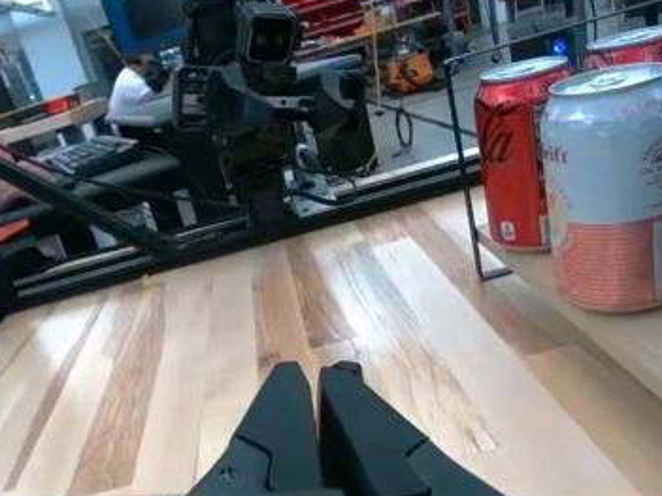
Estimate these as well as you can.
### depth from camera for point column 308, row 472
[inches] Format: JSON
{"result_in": 2.6}

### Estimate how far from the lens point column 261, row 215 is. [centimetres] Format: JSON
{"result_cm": 74.0}

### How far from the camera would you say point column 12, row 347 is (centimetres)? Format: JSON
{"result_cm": 57.9}

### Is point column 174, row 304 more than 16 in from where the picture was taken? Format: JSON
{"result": true}

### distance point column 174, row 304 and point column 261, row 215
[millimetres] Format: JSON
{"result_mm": 189}

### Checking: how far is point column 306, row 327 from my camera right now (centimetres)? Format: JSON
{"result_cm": 49.1}

